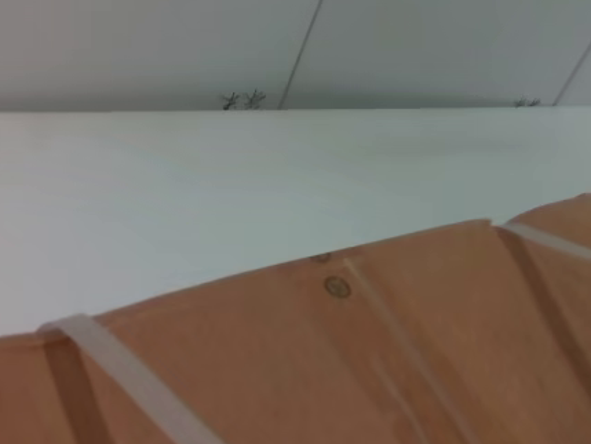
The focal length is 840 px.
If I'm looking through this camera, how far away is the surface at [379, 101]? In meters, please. 0.864
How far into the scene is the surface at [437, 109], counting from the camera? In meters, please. 0.900
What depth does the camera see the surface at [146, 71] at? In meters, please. 0.692
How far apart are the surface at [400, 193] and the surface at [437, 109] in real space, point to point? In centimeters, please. 20.7
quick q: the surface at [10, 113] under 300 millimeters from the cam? nope
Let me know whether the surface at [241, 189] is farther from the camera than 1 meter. nope
